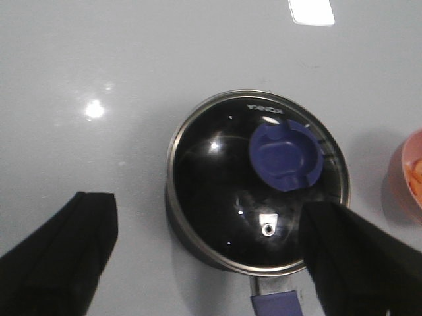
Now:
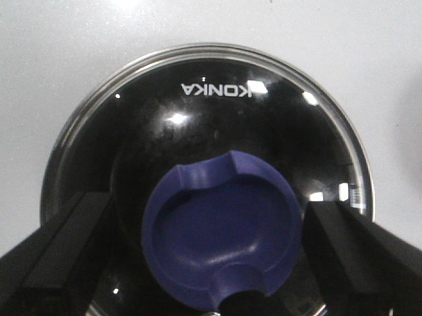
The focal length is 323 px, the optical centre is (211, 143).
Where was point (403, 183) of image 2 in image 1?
[357, 202]
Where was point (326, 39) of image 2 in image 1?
hidden
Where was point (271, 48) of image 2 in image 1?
hidden
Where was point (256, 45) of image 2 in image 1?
hidden
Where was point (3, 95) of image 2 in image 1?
[99, 127]
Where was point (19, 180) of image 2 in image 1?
[103, 183]
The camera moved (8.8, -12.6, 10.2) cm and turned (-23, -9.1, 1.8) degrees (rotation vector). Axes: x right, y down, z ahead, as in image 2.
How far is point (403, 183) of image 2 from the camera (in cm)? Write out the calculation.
Match in image 1: (357, 202)
Lens distortion: small
Without the rotation = (357, 202) rotated by (23, 9.1, -1.8) degrees = (427, 64)
Shift in y = 64 - 183 = -119 px
Pixels from centre = 64 - 143 = -79 px
Depth = (focal length × move down - pixels from centre × move ahead) / shift = (323 × (-12.6) - (-79) × 10.2) / (-119) = (-4069.8 - (-805.8)) / (-119) = -3264 / (-119) = 27.4 cm
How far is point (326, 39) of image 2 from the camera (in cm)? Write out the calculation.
Match in image 1: hidden, so can't triangulate
Estimated depth ≈ 26.7 cm
